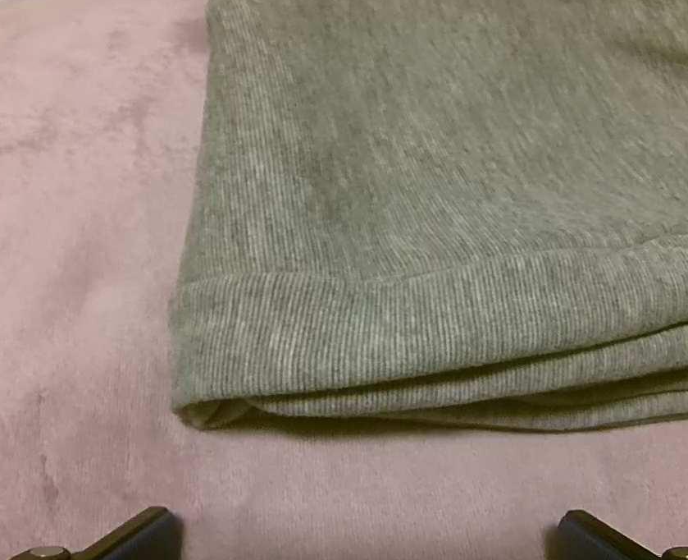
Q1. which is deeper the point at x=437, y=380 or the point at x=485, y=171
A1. the point at x=485, y=171

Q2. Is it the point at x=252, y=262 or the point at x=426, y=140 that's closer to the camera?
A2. the point at x=252, y=262

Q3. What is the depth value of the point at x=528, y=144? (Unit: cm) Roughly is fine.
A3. ~23 centimetres

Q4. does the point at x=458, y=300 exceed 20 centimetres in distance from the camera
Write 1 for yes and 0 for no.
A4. 0

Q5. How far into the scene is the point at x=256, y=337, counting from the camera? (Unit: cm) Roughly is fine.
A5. ~16 centimetres

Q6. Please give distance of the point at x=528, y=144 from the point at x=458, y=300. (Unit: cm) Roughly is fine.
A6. ~10 centimetres

